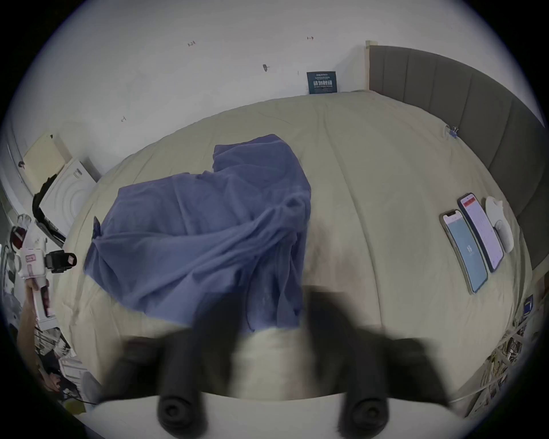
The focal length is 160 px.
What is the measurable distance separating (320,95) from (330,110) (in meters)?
0.256

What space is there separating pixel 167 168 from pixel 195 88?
2.079 ft

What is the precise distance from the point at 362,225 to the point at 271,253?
0.416 feet

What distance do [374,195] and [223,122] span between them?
59.6 centimetres

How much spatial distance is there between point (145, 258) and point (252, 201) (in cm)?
22.5

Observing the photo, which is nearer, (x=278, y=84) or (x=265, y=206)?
(x=265, y=206)

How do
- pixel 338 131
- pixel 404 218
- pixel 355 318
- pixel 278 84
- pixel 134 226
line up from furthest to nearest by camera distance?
pixel 278 84
pixel 338 131
pixel 134 226
pixel 404 218
pixel 355 318

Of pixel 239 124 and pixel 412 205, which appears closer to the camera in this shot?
pixel 412 205

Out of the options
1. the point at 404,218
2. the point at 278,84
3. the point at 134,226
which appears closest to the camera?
the point at 404,218

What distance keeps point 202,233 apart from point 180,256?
0.173 ft

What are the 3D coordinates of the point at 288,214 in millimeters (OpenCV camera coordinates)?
(20, -8, 228)

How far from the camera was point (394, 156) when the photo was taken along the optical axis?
0.256 m

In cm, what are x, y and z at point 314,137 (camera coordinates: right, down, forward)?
(9.1, -19.0, 33.5)

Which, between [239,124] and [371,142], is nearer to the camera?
[371,142]

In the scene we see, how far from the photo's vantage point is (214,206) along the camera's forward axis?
0.267 meters

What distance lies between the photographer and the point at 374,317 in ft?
0.431

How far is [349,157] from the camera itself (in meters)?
0.274

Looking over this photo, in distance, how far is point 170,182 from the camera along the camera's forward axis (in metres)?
0.334

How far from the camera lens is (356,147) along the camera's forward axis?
11.33 inches

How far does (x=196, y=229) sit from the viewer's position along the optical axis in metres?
0.253

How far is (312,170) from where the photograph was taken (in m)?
0.269

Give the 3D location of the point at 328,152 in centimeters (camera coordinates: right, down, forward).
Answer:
(10.6, -13.4, 29.3)

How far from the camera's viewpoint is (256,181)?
270mm
